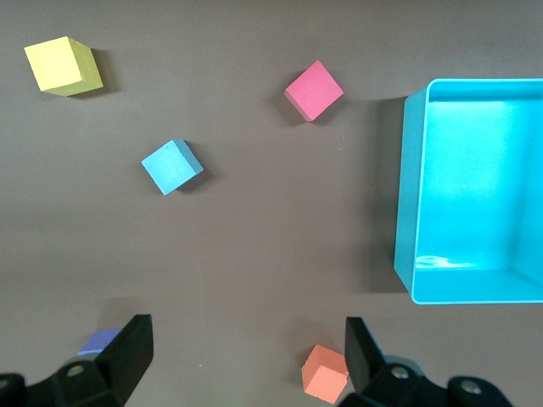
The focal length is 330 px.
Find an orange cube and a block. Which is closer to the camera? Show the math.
Orange cube: at (325, 372), depth ≈ 55.7 cm
Block: at (63, 64), depth ≈ 45.6 cm
Comparison: 45.6 < 55.7
Closer to the camera: block
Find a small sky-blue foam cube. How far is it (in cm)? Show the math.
Position in the image: (172, 164)
Edge pixels: (153, 178), (191, 152)
Span in pixels = √((191 - 153)² + (178 - 152)²) = 46 px
True span ≈ 6.9 cm
Distance from the camera = focal length × true span / span in pixels = 330 × 6.9 / 46 = 49.5 cm
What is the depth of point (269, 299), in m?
0.596
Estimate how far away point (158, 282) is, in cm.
58.9
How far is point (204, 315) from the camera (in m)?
0.602
